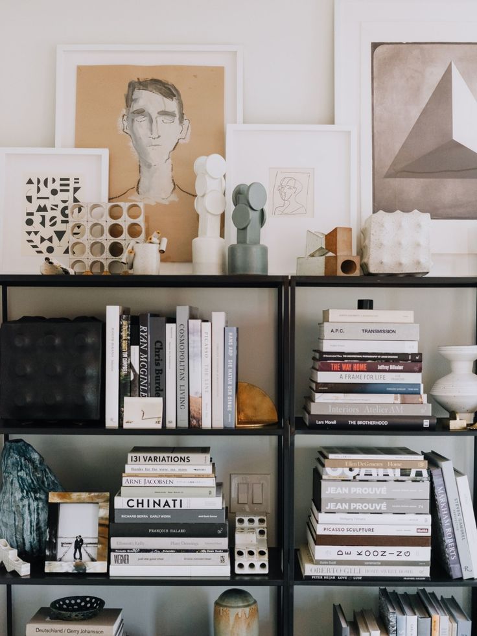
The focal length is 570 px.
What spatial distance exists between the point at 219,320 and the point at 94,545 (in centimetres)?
71

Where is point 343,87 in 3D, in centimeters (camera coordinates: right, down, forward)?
(32, -70, 174)

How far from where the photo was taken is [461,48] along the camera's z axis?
174 centimetres

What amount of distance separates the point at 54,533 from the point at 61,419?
32 centimetres

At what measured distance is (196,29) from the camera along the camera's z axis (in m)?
1.76

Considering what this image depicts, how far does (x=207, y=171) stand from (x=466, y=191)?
0.79 m

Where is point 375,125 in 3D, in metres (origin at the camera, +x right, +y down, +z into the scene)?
(0.42, -0.59, 1.74)

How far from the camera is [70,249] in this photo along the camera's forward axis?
1.69m

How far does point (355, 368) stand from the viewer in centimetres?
153

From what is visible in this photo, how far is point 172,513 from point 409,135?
1.30 metres

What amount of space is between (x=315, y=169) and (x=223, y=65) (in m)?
0.42

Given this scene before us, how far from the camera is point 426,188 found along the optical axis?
1743 mm

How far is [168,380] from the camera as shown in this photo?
153cm

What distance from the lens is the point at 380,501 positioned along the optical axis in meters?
1.53

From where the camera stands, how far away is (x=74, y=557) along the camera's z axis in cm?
155

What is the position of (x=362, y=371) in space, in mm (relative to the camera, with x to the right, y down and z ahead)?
(332, 142, 1530)

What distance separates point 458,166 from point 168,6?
1.02m

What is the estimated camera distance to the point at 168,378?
60.1 inches
